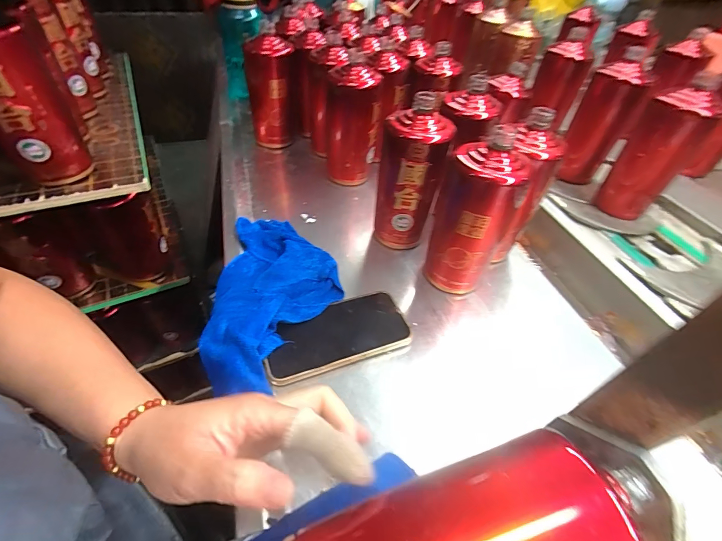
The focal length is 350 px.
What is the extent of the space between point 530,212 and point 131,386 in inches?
17.45

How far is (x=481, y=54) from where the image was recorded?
0.74 m

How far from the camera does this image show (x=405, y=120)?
0.40 meters

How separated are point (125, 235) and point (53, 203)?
139mm

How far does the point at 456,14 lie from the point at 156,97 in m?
1.72

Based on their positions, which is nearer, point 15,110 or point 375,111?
point 15,110

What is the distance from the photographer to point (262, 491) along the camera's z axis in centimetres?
18.1

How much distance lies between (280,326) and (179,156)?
1825 mm

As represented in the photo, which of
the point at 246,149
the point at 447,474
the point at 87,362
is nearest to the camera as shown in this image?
the point at 447,474

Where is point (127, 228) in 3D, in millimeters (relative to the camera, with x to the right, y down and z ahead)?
(-373, -68, 553)

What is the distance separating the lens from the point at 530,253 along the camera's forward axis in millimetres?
543

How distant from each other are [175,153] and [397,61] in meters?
1.67

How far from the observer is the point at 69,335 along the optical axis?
0.917 ft

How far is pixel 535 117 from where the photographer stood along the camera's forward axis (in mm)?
381

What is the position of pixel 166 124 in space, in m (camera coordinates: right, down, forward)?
(-1.117, -0.836, 1.982)

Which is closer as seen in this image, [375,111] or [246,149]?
[375,111]

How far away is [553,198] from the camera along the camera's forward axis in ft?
1.79

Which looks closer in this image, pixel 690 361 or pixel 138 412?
pixel 690 361

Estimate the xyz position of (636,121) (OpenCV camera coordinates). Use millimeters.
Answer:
(384, -208, 481)

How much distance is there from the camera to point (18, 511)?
0.16 metres

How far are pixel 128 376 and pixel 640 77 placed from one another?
0.69 meters

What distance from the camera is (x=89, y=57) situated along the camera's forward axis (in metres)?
0.58

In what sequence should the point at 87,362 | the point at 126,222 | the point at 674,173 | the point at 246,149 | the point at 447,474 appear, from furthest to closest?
the point at 246,149, the point at 126,222, the point at 674,173, the point at 87,362, the point at 447,474
